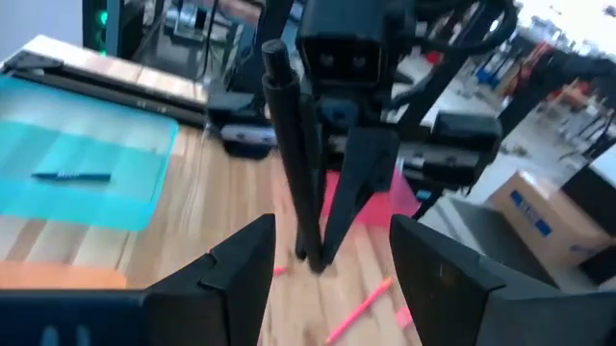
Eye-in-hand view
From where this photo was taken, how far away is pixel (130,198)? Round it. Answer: It's about 44 centimetres away.
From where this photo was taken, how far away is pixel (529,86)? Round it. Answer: It's about 73 centimetres away.
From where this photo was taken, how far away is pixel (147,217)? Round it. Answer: It's about 40 centimetres away.
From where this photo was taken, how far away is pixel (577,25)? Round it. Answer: It's about 345 centimetres away.
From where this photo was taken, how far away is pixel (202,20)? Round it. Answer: It's about 276 centimetres away.
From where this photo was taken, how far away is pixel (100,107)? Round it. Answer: It's about 52 centimetres away.
